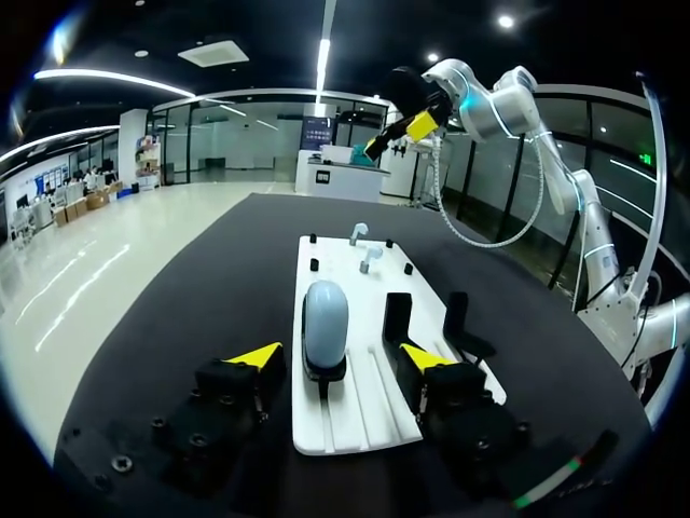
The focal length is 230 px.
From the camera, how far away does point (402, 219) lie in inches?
23.01

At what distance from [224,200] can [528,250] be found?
431.6 centimetres

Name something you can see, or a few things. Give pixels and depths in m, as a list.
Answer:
- case [325, 325]: 0.114 m

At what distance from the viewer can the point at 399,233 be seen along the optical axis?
46.3cm

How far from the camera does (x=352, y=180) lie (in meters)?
2.545

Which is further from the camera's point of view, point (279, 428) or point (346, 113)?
point (346, 113)

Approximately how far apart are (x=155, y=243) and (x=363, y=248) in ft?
7.600

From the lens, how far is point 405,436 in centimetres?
10.1

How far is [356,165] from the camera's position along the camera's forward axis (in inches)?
105.67

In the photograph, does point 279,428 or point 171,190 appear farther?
point 171,190

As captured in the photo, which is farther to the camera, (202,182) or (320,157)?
(202,182)

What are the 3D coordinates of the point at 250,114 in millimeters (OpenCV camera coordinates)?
(-2114, -3201, 3827)

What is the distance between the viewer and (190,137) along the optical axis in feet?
12.143

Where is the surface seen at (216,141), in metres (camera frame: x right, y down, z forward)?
(-2.948, -2.697, 3.919)

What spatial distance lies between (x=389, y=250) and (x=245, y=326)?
25.0cm

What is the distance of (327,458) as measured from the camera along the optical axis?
0.295 feet

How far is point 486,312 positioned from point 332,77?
15.570ft

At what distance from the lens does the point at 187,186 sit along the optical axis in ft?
12.725
